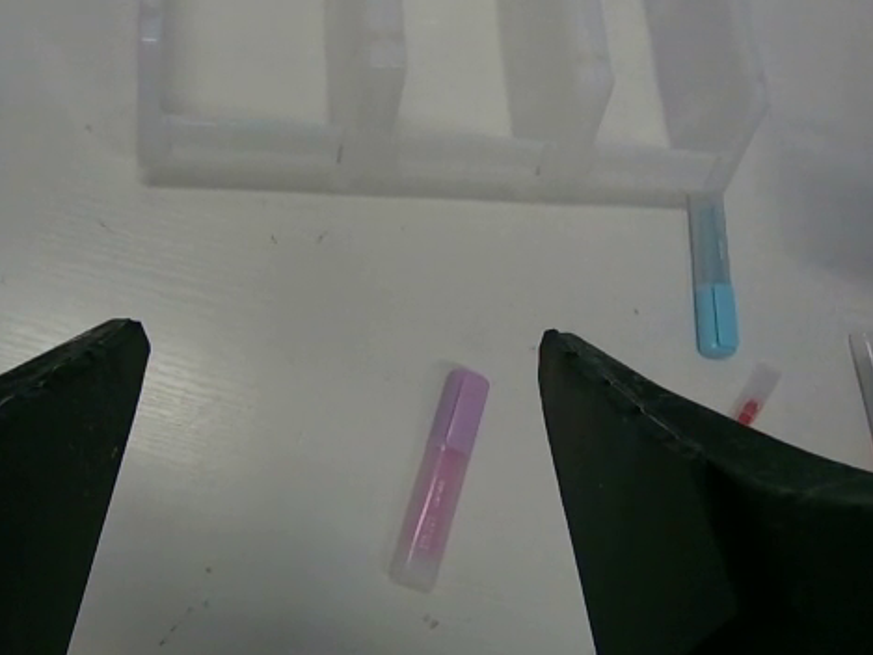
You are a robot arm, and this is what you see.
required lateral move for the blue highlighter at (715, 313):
Right.
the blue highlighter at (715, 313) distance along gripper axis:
187 millimeters.
